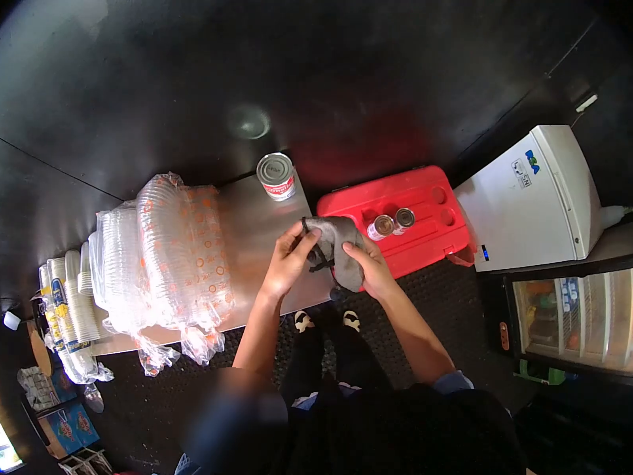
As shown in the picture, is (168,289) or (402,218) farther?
(402,218)

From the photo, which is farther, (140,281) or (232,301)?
(232,301)

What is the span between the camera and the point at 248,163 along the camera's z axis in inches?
21.81

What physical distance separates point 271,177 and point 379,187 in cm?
59.2

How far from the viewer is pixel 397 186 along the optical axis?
95.5 centimetres

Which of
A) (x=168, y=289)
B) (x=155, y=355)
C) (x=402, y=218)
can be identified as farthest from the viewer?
(x=402, y=218)

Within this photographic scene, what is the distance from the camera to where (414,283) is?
1307 millimetres

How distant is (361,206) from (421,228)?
0.269 meters

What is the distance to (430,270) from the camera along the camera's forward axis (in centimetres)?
131.6

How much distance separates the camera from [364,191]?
0.940 meters

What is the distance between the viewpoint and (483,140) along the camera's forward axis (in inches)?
32.03

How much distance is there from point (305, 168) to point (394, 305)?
1.645ft

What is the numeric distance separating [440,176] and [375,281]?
2.828ft

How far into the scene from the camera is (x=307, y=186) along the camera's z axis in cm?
83.3

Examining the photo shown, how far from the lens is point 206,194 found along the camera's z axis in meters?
0.498

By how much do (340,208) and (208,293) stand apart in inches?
23.76

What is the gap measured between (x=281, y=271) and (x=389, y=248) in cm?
66.6

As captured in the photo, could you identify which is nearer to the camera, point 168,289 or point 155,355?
point 168,289

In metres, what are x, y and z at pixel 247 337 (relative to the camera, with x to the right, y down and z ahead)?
(-0.103, 0.152, 0.337)

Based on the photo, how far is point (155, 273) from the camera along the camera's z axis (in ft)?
1.175

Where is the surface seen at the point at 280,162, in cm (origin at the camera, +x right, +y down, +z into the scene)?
(-7.3, -15.2, 47.4)

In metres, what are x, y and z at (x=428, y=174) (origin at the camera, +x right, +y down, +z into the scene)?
(0.499, -0.282, 0.974)

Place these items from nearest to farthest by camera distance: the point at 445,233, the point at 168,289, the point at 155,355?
1. the point at 168,289
2. the point at 155,355
3. the point at 445,233
